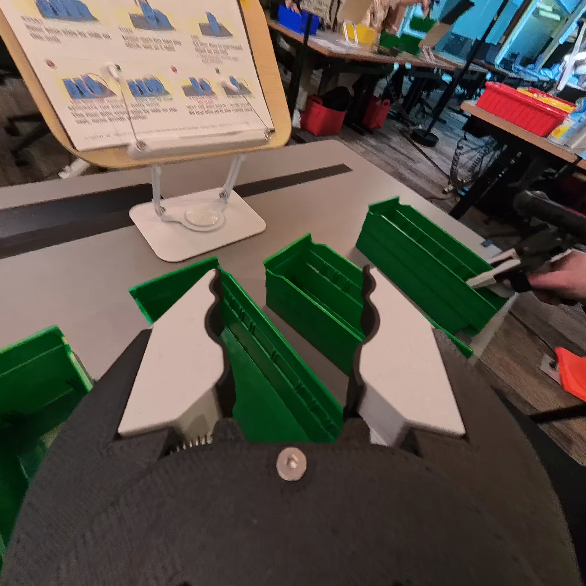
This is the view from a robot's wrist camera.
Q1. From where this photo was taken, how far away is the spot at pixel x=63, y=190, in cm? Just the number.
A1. 47.0

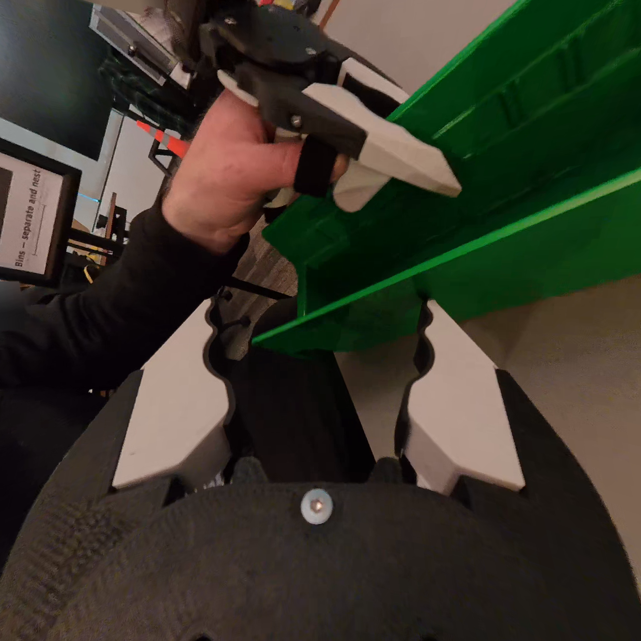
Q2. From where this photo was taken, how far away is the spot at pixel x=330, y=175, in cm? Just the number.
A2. 16.3

